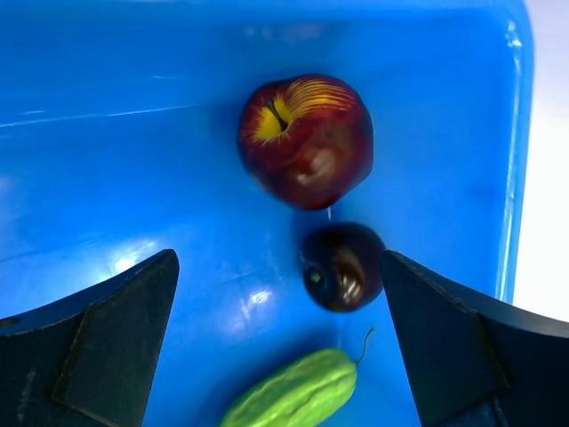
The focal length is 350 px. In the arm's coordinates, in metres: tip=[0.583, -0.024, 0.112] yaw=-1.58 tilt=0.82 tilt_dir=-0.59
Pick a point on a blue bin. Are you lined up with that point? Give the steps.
Blue bin: at (123, 93)
Spot straight below the gripper: (209, 218)
Offset right in the picture ~ -0.047 m
Offset up in the picture ~ 0.075 m
Picture right, in the arm's axes = (cos(yaw), sin(yaw)) = (cos(-1.58), sin(-1.58)) = (-0.009, -1.000)
Picture up, in the arm's axes = (-sin(yaw), cos(yaw)) = (1.000, -0.009)
Move = offset right * picture right + offset up * picture up = -0.047 * (-0.009, -1.000) + 0.075 * (1.000, -0.009) = (0.075, 0.046) m
New position = tip + move = (0.583, -0.024) + (0.075, 0.046) = (0.658, 0.022) m
Length of the move = sqrt(0.075**2 + 0.046**2) = 0.088 m
Lined up (within 0.02 m)? 0.088 >= 0.02, so no
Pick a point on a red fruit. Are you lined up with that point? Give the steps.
Red fruit: at (305, 140)
Spot straight below the gripper: (209, 218)
Offset right in the picture ~ 0.029 m
Offset up in the picture ~ 0.051 m
Picture right, in the arm's axes = (cos(yaw), sin(yaw)) = (cos(-1.58), sin(-1.58)) = (-0.009, -1.000)
Picture up, in the arm's axes = (-sin(yaw), cos(yaw)) = (1.000, -0.009)
Move = offset right * picture right + offset up * picture up = 0.029 * (-0.009, -1.000) + 0.051 * (1.000, -0.009) = (0.051, -0.029) m
New position = tip + move = (0.583, -0.024) + (0.051, -0.029) = (0.634, -0.053) m
Length of the move = sqrt(0.051**2 + (-0.029)**2) = 0.059 m
Lined up (within 0.02 m)? 0.059 >= 0.02, so no
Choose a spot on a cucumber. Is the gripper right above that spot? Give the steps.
Cucumber: at (305, 391)
Spot straight below the gripper: (209, 218)
Offset right in the picture ~ 0.054 m
Offset up in the picture ~ -0.126 m
Picture right, in the arm's axes = (cos(yaw), sin(yaw)) = (cos(-1.58), sin(-1.58)) = (-0.009, -1.000)
Picture up, in the arm's axes = (-sin(yaw), cos(yaw)) = (1.000, -0.009)
Move = offset right * picture right + offset up * picture up = 0.054 * (-0.009, -1.000) + (-0.126) * (1.000, -0.009) = (-0.126, -0.053) m
New position = tip + move = (0.583, -0.024) + (-0.126, -0.053) = (0.457, -0.077) m
Length of the move = sqrt((-0.126)**2 + (-0.053)**2) = 0.137 m
Lined up (within 0.02 m)? 0.137 >= 0.02, so no
